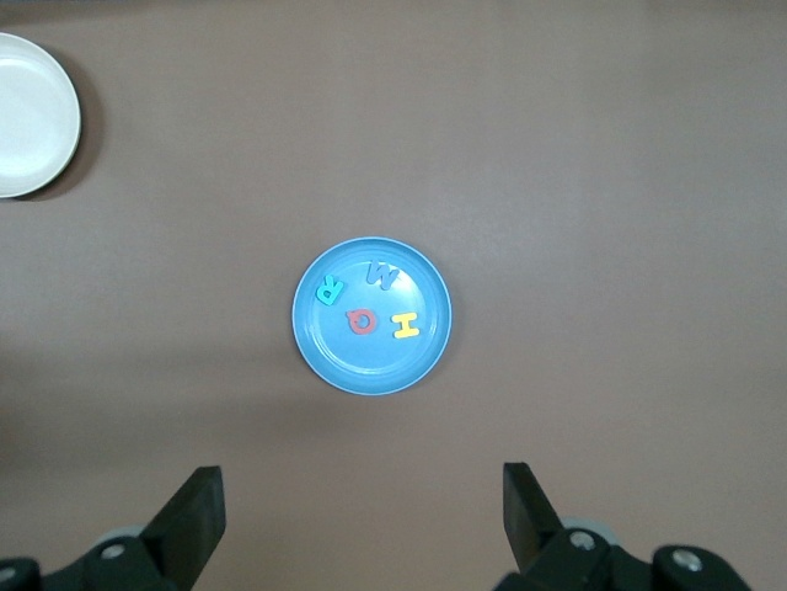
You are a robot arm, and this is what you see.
(1) Does the blue plate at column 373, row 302 lie closer than 30 centimetres to the tips of the claw?
Solution: no
